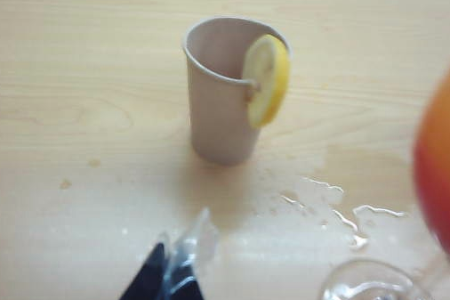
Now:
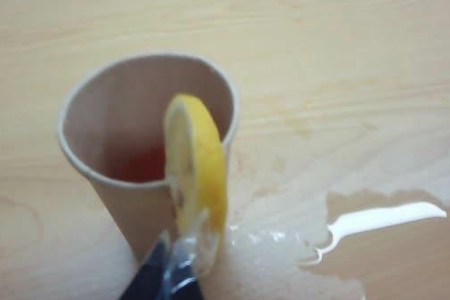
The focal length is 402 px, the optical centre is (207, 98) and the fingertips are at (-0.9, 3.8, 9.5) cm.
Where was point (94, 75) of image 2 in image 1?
[203, 21]
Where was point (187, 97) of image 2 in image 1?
[269, 36]
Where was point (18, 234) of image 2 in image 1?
[115, 123]
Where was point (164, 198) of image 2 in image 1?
[239, 94]
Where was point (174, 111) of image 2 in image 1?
[259, 44]
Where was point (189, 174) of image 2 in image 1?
[269, 71]
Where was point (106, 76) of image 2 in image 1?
[208, 24]
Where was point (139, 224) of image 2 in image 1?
[215, 110]
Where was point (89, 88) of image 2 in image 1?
[199, 28]
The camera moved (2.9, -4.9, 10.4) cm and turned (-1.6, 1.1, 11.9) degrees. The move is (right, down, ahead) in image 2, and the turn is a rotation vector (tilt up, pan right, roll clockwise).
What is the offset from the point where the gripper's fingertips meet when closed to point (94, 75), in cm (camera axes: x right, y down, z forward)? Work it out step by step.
Same point in image 1: (203, 21)
Lens distortion: small
Corrected for the turn = (203, 21) rotated by (1.6, -1.1, -11.9) degrees = (178, 13)
Shift in x = 178 - 94 = 84 px
Pixels from centre = 178 - 207 = -29 px
Depth = (focal length * move right - pixels from centre * move ahead) / shift = (402 * 2.9 - (-29) * 10.4) / 84 = (1165.8 - (-301.6)) / 84 = 1467.4 / 84 = 17.5 cm
Right of the camera = (x - centre x) * depth / focal length = (94 - 207) * 17.5 / 402 = -4.9 cm
Down from the camera = (y - centre y) * depth / focal length = (75 - 98) * 17.5 / 402 = -1.0 cm
Offset = (right, down, depth) - fingertips = (-4.9, -1.0, 17.5) - (-0.9, 3.8, 9.5) = (-4.0, -4.8, 8.0) cm
Would the fingertips close on that exact spot? no
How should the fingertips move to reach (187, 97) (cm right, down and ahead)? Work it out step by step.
Same point in image 1: (269, 36)
Lens distortion: small
Corrected for the turn = (269, 36) rotated by (1.6, -1.1, -11.9) degrees = (246, 14)
Shift in y = 14 - 97 = -83 px
Pixels from centre = 14 - 98 = -84 px
Depth = (focal length * move down - pixels from centre * move ahead) / shift = (402 * (-4.9) - (-84) * 10.4) / (-83) = (-1969.8 - (-873.6)) / (-83) = -1096.2 / (-83) = 13.2 cm
Right of the camera = (x - centre x) * depth / focal length = (187 - 207) * 13.2 / 402 = -0.7 cm
Down from the camera = (y - centre y) * depth / focal length = (97 - 98) * 13.2 / 402 = 0.0 cm
Offset = (right, down, depth) - fingertips = (-0.7, 0.0, 13.2) - (-0.9, 3.8, 9.5) = (0.2, -3.8, 3.7) cm
Would the fingertips close on that exact spot? no
